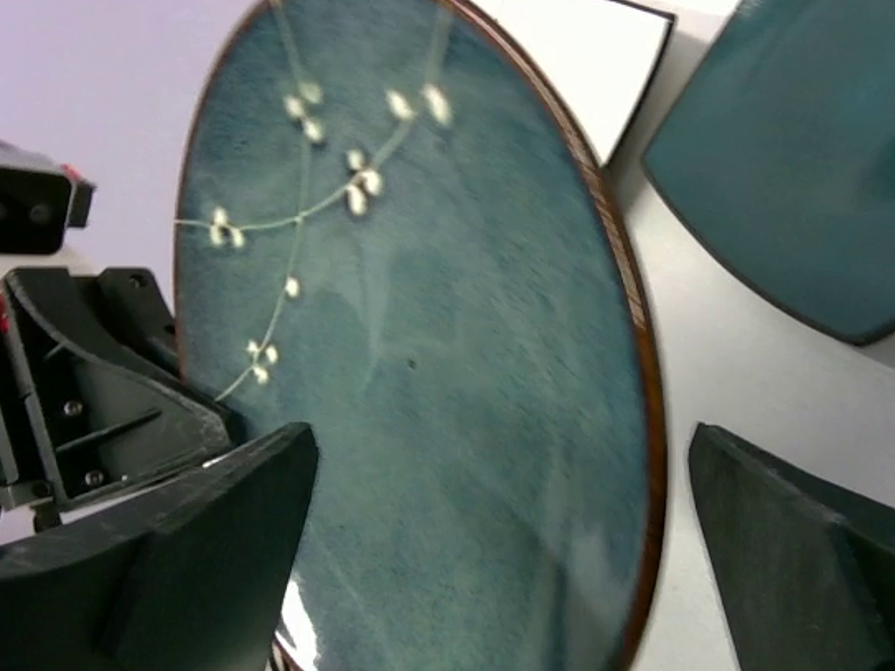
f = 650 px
Under 200 mm from my fingertips to the white square plate near (579, 43)? If something is missing from the image, reply 'n/a'. Answer: no
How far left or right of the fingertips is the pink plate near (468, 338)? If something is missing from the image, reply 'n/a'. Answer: n/a
